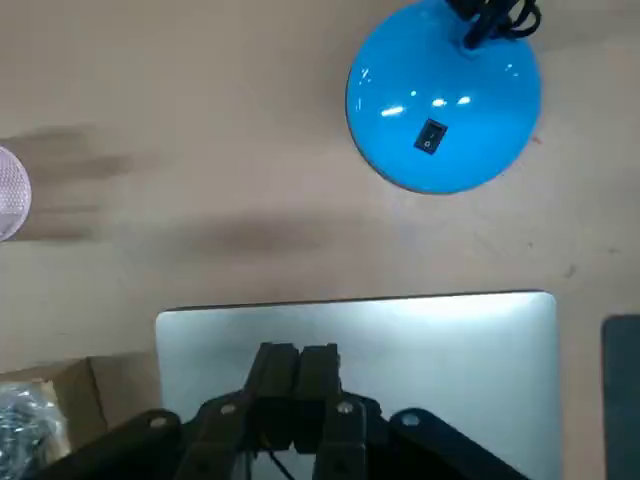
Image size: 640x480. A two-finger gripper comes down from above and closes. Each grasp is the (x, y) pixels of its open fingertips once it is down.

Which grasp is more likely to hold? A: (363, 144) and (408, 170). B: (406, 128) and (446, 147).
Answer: B

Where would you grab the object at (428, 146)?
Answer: [[401, 130], [448, 153]]

